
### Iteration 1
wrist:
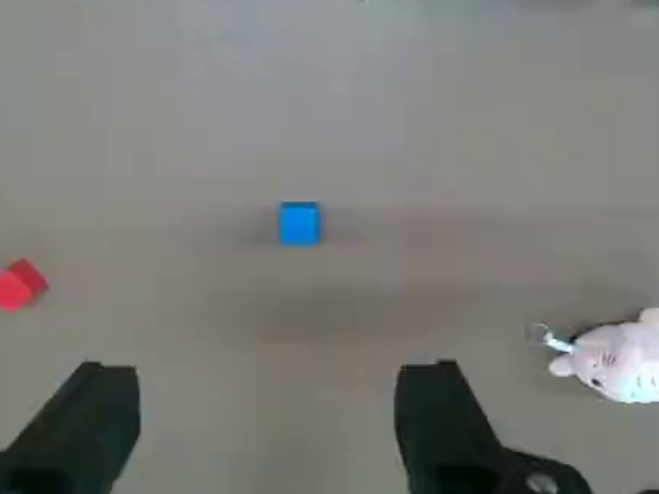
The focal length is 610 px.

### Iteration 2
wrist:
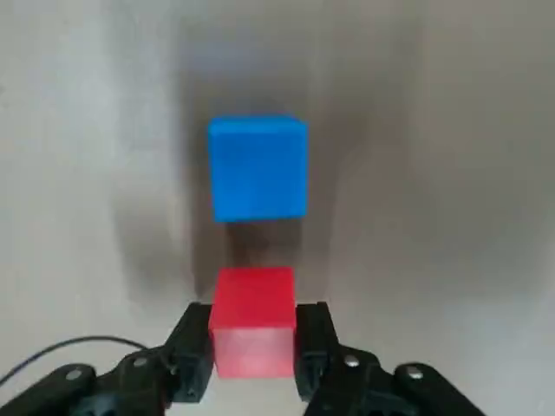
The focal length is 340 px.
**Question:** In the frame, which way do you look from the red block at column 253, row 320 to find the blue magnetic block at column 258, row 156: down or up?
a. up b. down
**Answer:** a. up

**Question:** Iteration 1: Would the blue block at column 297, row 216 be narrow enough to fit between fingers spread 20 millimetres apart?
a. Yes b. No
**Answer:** b. No

